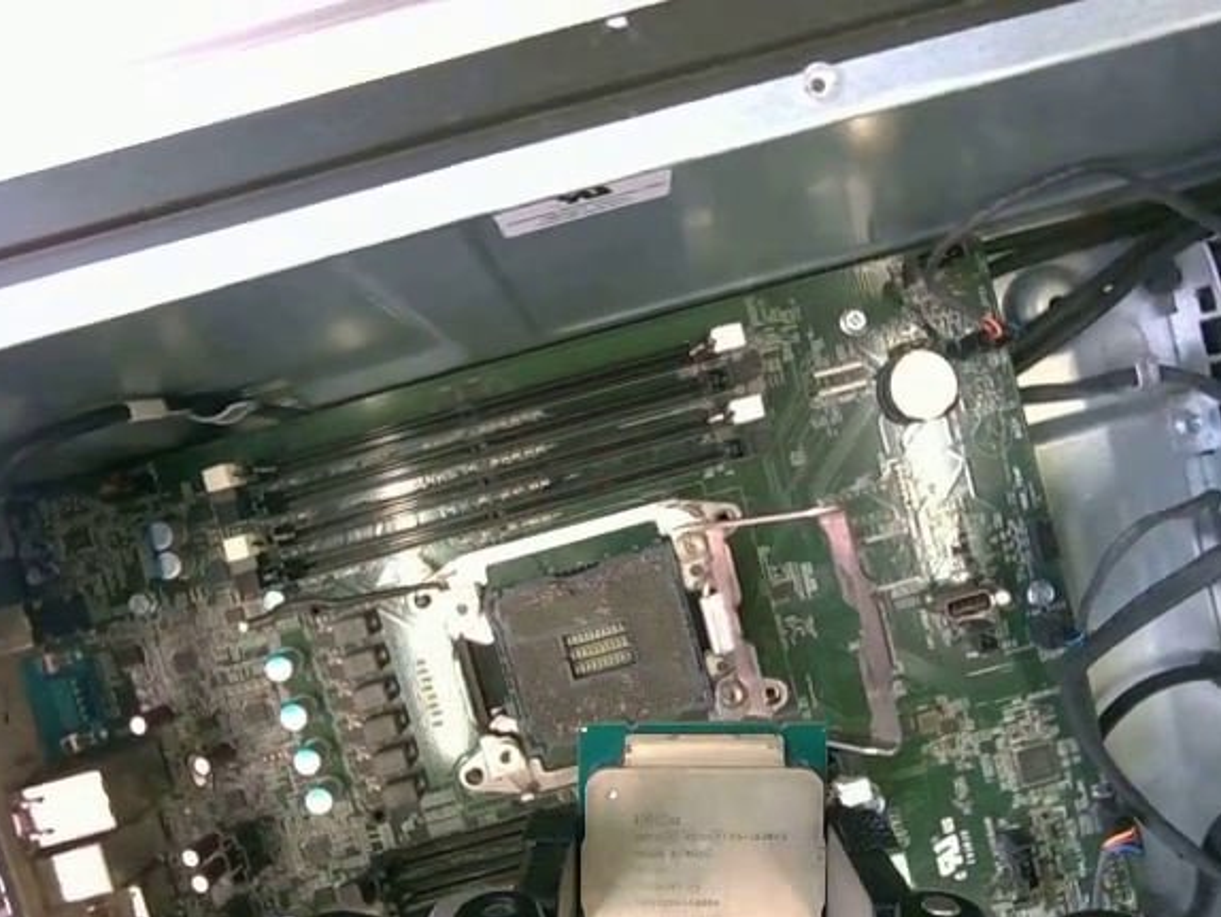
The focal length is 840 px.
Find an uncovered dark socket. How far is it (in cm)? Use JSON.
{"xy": [594, 641], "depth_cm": 25.5}
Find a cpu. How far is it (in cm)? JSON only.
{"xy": [703, 881], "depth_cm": 14.5}
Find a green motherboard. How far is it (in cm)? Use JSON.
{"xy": [826, 618], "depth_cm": 25.9}
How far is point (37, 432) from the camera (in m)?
0.192
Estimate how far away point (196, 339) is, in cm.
16.4
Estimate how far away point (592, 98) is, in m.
0.103
